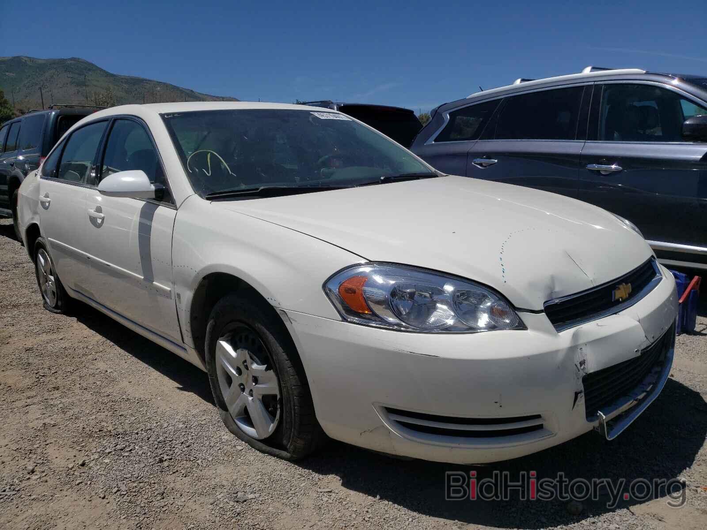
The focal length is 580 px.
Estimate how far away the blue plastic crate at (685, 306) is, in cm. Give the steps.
Edges: (685, 273), (690, 333)
Real span ≈ 36.7 cm
Span in the image = √((690 − 685)² + (333 − 273)²) = 60 px
Distance = focal length × real span / span in the image = 580 × 36.7 / 60 = 354.8 cm
